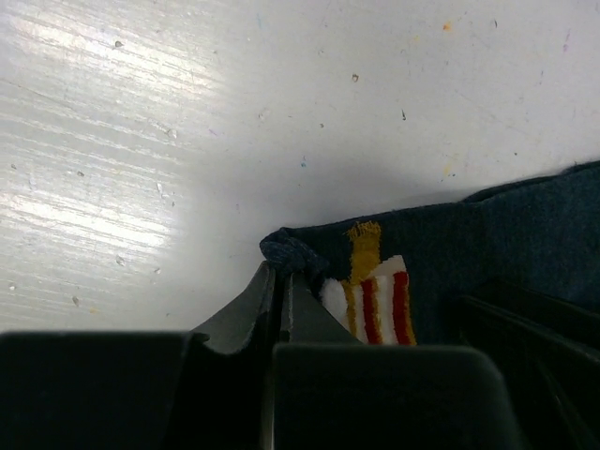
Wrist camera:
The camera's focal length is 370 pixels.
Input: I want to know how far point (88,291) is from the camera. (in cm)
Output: 14.6cm
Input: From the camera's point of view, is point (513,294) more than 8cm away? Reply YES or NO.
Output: YES
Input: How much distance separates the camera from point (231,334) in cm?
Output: 7.7cm
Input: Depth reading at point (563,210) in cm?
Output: 17.1cm
